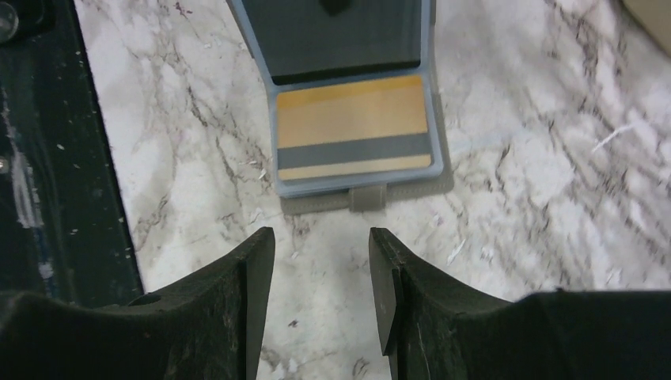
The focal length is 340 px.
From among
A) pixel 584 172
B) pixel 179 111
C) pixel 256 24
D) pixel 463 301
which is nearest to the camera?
pixel 463 301

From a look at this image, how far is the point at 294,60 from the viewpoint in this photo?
0.187 metres

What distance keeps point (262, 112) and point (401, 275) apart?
16.2 centimetres

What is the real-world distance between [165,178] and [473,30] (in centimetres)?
21.6

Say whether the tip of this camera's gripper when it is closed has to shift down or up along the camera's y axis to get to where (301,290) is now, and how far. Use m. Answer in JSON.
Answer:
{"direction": "down", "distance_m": 0.042}

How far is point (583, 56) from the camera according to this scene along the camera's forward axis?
0.196 m

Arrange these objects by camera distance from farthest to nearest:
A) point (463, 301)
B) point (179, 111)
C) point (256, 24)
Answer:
point (179, 111) > point (256, 24) > point (463, 301)

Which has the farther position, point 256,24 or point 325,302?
point 325,302

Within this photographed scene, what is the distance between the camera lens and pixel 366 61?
0.188m

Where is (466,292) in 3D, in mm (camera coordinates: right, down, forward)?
(29, 23, 77)

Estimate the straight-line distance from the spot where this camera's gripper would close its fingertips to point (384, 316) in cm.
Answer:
5.0

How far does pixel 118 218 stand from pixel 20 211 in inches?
2.87

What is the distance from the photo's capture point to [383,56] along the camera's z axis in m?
0.186

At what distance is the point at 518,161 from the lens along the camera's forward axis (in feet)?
0.649

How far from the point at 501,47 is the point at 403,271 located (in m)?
0.173

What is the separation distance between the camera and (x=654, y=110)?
0.623 ft

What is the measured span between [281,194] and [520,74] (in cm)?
15.7

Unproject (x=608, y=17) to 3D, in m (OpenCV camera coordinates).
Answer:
(0.156, -0.101, 0.196)

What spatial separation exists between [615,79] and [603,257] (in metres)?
0.101

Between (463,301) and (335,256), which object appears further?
(335,256)

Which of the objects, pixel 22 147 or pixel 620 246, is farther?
pixel 22 147

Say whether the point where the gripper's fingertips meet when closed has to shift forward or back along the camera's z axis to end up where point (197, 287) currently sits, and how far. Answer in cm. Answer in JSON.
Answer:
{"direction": "back", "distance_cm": 6.8}

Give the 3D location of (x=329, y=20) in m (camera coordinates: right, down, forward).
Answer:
(-0.004, -0.085, 0.168)

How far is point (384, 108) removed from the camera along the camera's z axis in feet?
0.633

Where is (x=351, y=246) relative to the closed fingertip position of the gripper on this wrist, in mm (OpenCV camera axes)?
(15, 14, 58)

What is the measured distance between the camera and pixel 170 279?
222 millimetres

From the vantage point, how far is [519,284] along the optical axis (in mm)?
194
